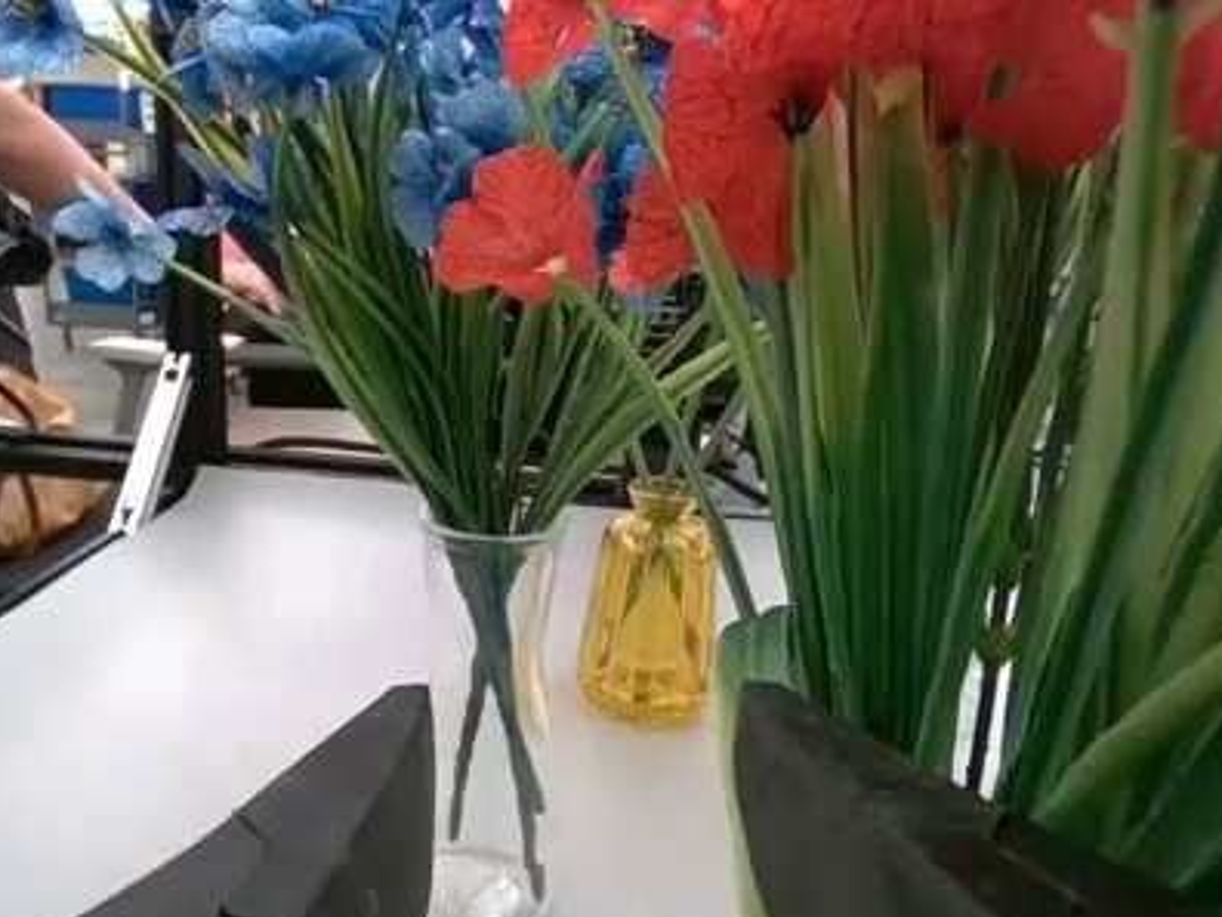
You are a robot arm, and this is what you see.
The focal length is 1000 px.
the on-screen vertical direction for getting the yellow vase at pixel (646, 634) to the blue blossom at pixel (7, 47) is up
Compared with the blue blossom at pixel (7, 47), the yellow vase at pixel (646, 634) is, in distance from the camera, farther.
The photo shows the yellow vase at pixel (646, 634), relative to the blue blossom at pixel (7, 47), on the right.
